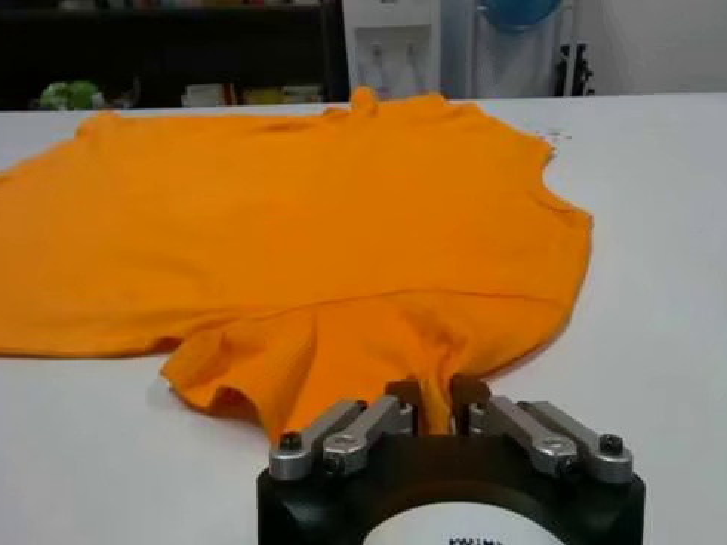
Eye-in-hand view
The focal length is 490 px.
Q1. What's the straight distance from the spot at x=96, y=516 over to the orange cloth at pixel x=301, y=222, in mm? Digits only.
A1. 231

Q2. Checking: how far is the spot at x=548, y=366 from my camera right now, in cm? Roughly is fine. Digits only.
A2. 23

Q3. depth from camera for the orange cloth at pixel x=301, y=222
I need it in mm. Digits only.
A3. 374

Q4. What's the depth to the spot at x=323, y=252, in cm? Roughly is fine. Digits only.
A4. 33

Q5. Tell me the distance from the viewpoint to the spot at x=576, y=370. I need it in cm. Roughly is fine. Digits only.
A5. 22

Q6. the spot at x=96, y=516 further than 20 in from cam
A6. No

